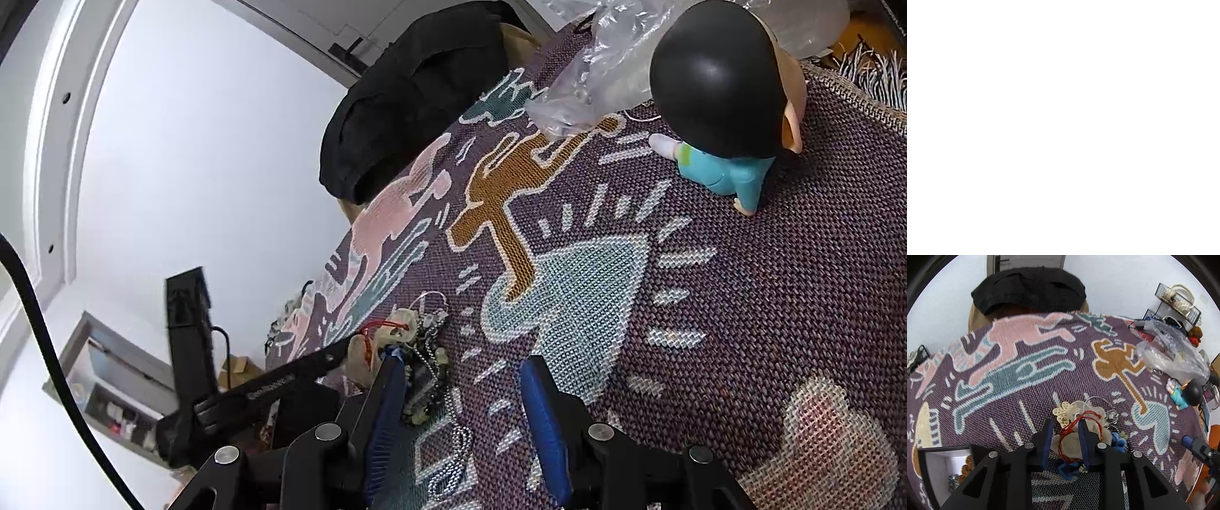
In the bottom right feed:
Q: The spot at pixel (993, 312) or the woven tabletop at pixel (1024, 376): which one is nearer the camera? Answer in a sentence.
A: Pretty sure it's the woven tabletop at pixel (1024, 376).
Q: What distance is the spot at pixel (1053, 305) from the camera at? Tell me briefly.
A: About 14.6 in.
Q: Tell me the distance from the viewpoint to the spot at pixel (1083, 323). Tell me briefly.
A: Roughly 11.4 in.
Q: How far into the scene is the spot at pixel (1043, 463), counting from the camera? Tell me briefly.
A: Maybe 2.7 in.
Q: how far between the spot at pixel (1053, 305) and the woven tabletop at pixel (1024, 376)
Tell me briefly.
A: ~14.1 in
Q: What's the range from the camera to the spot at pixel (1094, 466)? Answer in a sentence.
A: It's roughly 2.6 in from the lens.
